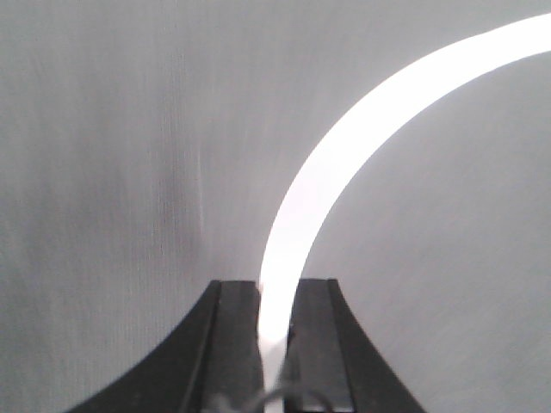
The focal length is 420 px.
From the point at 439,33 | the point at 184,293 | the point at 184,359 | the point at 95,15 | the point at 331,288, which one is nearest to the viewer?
the point at 184,359

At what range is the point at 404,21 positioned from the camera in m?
0.36

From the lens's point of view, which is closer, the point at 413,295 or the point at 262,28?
the point at 413,295

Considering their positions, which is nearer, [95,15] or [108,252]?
[108,252]

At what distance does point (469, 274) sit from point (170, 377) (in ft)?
0.95

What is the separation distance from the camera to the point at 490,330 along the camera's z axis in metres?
0.30

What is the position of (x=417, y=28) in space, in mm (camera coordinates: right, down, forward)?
(128, -135, 360)

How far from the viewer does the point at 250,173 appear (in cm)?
31.6

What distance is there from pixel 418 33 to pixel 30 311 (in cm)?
36.0

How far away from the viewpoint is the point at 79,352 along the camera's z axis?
27.8cm

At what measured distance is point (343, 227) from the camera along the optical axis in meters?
0.31

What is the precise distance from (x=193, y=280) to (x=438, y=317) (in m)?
0.17

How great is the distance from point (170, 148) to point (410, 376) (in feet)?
0.76

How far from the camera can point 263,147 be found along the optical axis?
1.057 feet

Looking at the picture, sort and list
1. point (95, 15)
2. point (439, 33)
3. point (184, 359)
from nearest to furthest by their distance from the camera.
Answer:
point (184, 359) → point (95, 15) → point (439, 33)

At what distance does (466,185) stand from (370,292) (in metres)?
0.11

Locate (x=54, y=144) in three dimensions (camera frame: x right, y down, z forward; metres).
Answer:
(-0.151, -0.032, 0.309)

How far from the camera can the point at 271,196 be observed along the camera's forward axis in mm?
313

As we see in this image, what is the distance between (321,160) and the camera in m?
0.11

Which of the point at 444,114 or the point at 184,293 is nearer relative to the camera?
the point at 184,293

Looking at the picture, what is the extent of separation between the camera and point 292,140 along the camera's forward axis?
1.068 ft

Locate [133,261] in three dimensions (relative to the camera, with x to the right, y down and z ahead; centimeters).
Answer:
(-9.0, 5.0, 29.5)

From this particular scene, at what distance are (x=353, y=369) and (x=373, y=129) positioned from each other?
55 millimetres
